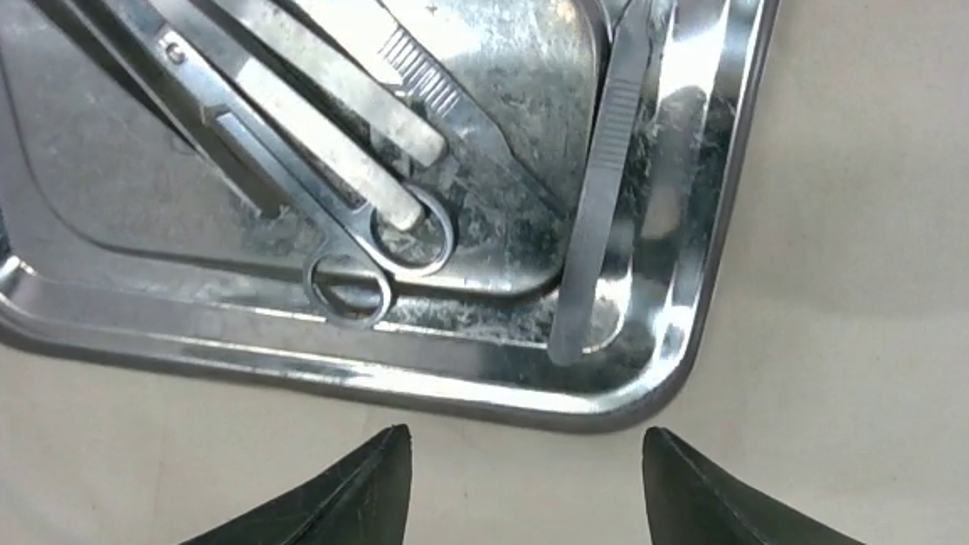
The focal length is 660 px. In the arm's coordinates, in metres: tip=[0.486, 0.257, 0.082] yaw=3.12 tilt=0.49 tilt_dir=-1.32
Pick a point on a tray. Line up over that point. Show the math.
Tray: at (120, 253)
Going straight down, the gripper lands at: (556, 342)
Gap right in the picture ≈ -0.143 m
Gap up in the picture ≈ 0.024 m
Picture right, in the arm's axes = (cos(yaw), sin(yaw)) = (cos(3.12), sin(3.12)) = (-1.000, 0.022)
Picture up, in the arm's axes = (-sin(yaw), cos(yaw)) = (-0.022, -1.000)
Move = gap right × picture right + gap up × picture up = -0.143 × (-1.000, 0.022) + 0.024 × (-0.022, -1.000) = (0.142, -0.027) m
Goal = tip + move = (0.486, 0.257) + (0.142, -0.027) = (0.628, 0.230) m
Length of the move = √(0.142² + (-0.027)²) = 0.145 m
Lined up before moving (within 0.02 m)? 0.145 ≥ 0.02, so no
